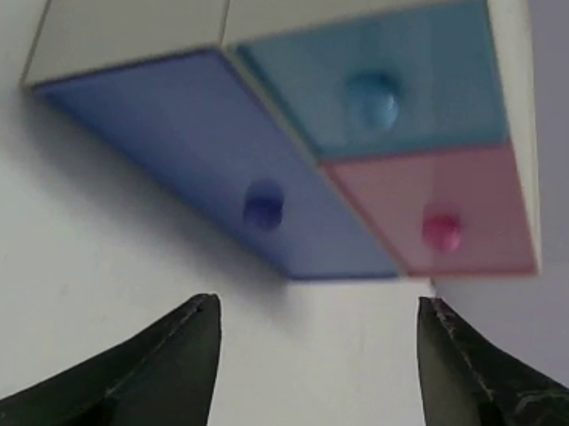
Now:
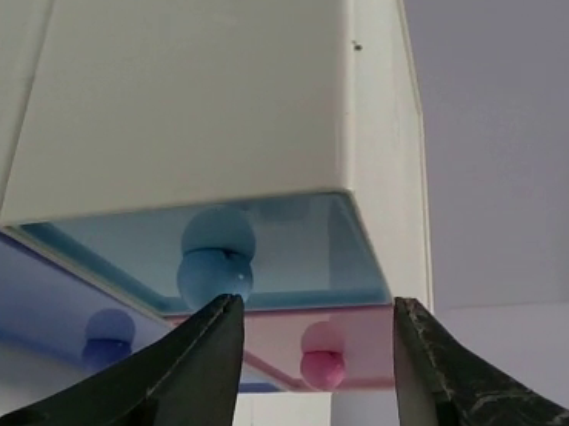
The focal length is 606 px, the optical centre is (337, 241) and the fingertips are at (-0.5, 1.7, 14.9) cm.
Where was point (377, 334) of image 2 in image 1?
[495, 194]
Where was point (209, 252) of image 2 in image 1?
[367, 80]
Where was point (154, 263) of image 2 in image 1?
[323, 96]
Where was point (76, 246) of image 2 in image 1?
[266, 77]
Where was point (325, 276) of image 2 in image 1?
[452, 110]
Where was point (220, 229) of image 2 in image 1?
[378, 54]
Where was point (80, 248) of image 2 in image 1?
[269, 79]
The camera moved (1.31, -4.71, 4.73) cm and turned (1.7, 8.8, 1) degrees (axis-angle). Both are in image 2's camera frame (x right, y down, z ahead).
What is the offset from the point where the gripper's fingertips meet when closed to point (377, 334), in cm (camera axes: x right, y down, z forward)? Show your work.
Same point in image 1: (495, 194)
Lens distortion: small
Without the rotation = (495, 194) rotated by (-1.7, -8.8, -1) degrees = (398, 211)
Parallax in y = 211 − 334 = -123 px
Pixels from centre = 211 − 241 = -30 px
Depth = (focal length × move down − pixels from centre × move ahead) ÷ parallax = (606 × (-4.71) − (-30) × 4.73) ÷ (-123) = (-2854.26 − (-141.9)) ÷ (-123) = -2712.36 ÷ (-123) = 22.1 cm
Right of the camera = (x − centre x) × depth ÷ focal length = (377 − 337) × 22.1 ÷ 606 = 1.5 cm
Down from the camera = (y − centre y) × depth ÷ focal length = (334 − 241) × 22.1 ÷ 606 = 3.4 cm
From the fingertips = (right, down, depth) − fingertips = (1.5, 3.4, 22.1) − (-0.5, 1.7, 14.9) = (2.0, 1.7, 7.2) cm
If I closed now, would that point be between the fingertips? no
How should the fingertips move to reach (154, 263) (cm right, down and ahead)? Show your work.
Same point in image 1: (323, 96)
Lens distortion: small
Without the rotation = (323, 96) rotated by (-1.7, -8.8, -1) degrees = (227, 114)
Parallax in y = 114 − 263 = -149 px
Pixels from centre = 114 − 241 = -127 px
Depth = (focal length × move down − pixels from centre × move ahead) ÷ parallax = (606 × (-4.71) − (-127) × 4.73) ÷ (-149) = (-2854.26 − (-600.71)) ÷ (-149) = -2253.55 ÷ (-149) = 15.1 cm
Right of the camera = (x − centre x) × depth ÷ focal length = (154 − 337) × 15.1 ÷ 606 = -4.6 cm
Down from the camera = (y − centre y) × depth ÷ focal length = (263 − 241) × 15.1 ÷ 606 = 0.5 cm
From the fingertips = (right, down, depth) − fingertips = (-4.6, 0.5, 15.1) − (-0.5, 1.7, 14.9) = (-4.1, -1.2, 0.2) cm
If I closed now, would that point be between the fingertips? maybe
